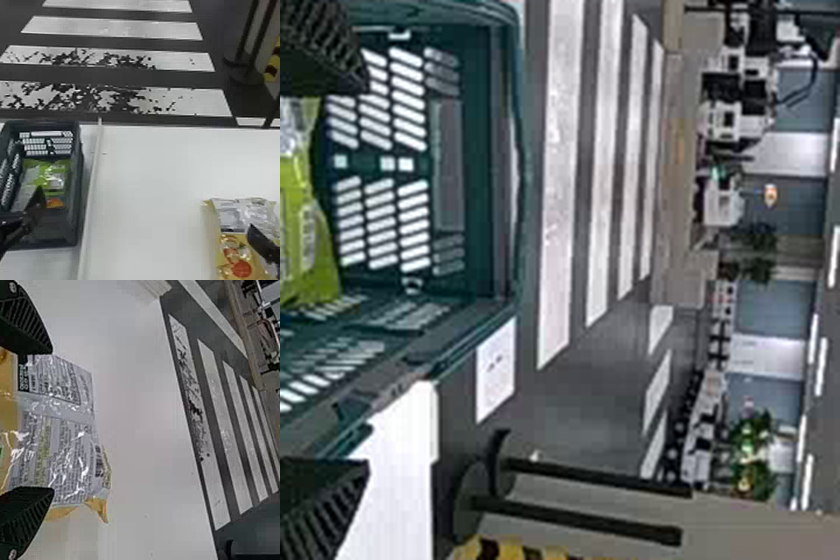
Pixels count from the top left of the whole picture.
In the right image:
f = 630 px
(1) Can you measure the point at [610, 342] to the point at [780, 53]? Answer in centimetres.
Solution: Best guess: 729.5 centimetres.
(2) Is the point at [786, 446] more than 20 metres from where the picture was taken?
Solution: No
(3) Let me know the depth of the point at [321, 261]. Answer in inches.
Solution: The depth is 15.9 inches.
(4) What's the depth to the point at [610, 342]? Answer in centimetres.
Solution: Close to 503.5 centimetres.
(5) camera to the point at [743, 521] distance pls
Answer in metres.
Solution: Around 2.847 metres.
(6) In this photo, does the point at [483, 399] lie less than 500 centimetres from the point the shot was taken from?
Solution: Yes
